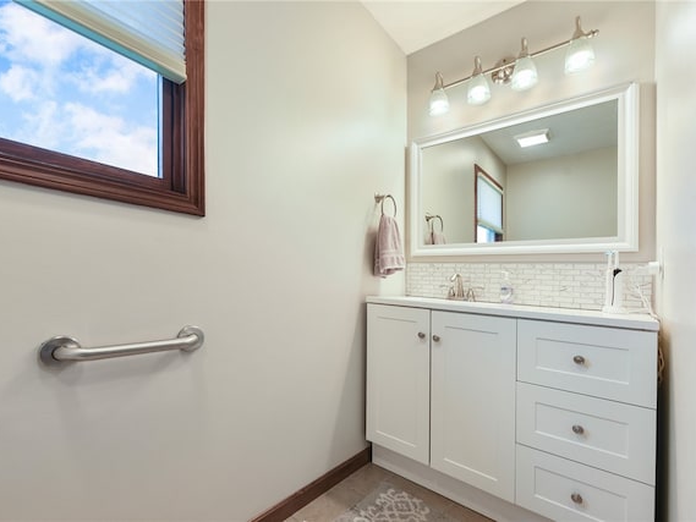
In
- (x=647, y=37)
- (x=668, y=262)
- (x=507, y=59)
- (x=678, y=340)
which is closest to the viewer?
(x=678, y=340)

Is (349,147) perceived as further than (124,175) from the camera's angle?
Yes

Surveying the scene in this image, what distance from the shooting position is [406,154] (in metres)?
2.07

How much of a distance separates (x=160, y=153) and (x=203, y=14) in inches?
19.8

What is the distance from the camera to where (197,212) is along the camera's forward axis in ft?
3.48

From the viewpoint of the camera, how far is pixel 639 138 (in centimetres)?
129

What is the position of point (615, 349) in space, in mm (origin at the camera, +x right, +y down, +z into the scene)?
(919, 301, 999)

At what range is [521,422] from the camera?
1178 mm

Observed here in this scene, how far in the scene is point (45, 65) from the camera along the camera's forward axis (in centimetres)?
86

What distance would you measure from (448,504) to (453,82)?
230cm

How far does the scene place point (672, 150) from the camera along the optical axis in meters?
0.85

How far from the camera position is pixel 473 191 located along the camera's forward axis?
181 cm

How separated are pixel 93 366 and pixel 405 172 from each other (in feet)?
6.02

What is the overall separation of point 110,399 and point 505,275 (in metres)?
1.71

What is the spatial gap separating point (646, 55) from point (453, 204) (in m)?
1.06

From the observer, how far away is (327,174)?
1.54 meters

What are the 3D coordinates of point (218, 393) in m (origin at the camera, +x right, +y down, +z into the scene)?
(-0.46, 0.47, 1.13)

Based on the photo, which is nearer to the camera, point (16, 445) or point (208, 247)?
point (16, 445)

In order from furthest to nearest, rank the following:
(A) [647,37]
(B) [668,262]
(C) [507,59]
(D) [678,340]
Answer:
(C) [507,59] → (A) [647,37] → (B) [668,262] → (D) [678,340]

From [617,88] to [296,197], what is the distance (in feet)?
5.06

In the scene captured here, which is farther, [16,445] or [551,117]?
[551,117]

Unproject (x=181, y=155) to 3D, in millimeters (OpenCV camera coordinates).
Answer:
(-553, -353, 1066)

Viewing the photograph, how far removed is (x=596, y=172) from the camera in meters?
1.41
